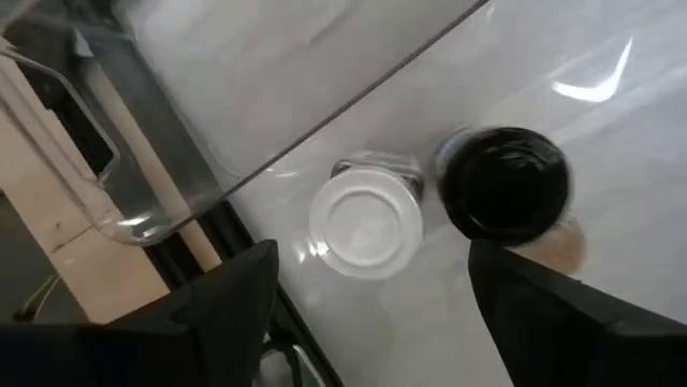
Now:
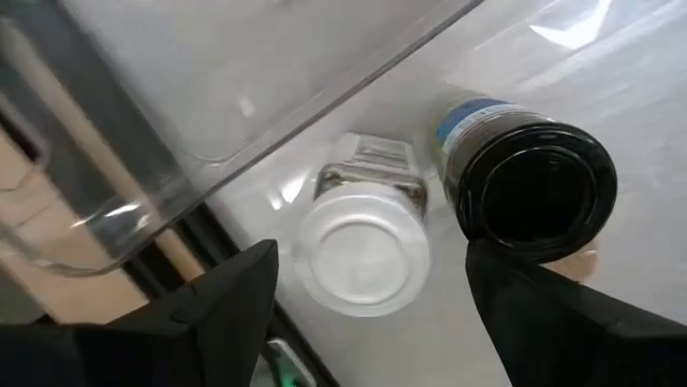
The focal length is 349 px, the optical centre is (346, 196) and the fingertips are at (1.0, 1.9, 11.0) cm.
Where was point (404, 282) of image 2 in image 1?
[399, 243]
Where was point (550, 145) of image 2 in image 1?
[518, 143]
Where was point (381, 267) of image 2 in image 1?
[381, 232]
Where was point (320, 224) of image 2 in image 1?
[330, 196]
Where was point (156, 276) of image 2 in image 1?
[179, 266]
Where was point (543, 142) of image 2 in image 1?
[512, 141]
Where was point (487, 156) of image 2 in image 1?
[467, 152]
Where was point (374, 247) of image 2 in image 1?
[375, 214]
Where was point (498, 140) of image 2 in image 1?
[476, 141]
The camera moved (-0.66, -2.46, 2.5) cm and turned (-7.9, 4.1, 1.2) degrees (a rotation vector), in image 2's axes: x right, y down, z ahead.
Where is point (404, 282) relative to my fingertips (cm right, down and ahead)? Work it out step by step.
In image 1: (399, 243)
Lens distortion: small
With the camera's turn undone = (399, 243) rotated by (7.9, -4.1, -1.2) degrees = (374, 194)
Parallax in y = 194 - 282 = -88 px
Pixels from centre = 194 - 196 = -2 px
Depth = (focal length · move down - pixels from centre · move ahead) / parallax = (349 · (-2.46) - (-2) · 2.5) / (-88) = (-858.54 - (-5)) / (-88) = -853.54 / (-88) = 9.7 cm
Right of the camera = (x - centre x) · depth / focal length = (404 - 346) · 9.7 / 349 = 1.6 cm
Down from the camera = (y - centre y) · depth / focal length = (282 - 196) · 9.7 / 349 = 2.4 cm
Offset = (right, down, depth) - fingertips = (1.6, 2.4, 9.7) - (1.0, 1.9, 11.0) = (0.6, 0.5, -1.3) cm
Is that point where the fingertips would close? yes
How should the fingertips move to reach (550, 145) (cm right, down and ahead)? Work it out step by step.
In image 1: (518, 143)
Lens distortion: small
With the camera's turn undone = (518, 143) rotated by (7.9, -4.1, -1.2) degrees = (491, 92)
Parallax in x = 491 - 550 = -59 px
Pixels from centre = 491 - 346 = 145 px
Depth = (focal length · move right - pixels from centre · move ahead) / parallax = (349 · (-0.66) - 145 · 2.5) / (-59) = (-230.34 - 362.5) / (-59) = -592.84 / (-59) = 10.0 cm
Right of the camera = (x - centre x) · depth / focal length = (550 - 346) · 10.0 / 349 = 5.8 cm
Down from the camera = (y - centre y) · depth / focal length = (145 - 196) · 10.0 / 349 = -1.5 cm
Offset = (right, down, depth) - fingertips = (5.8, -1.5, 10.0) - (1.0, 1.9, 11.0) = (4.8, -3.4, -1.0) cm
Is that point where the fingertips would close? no
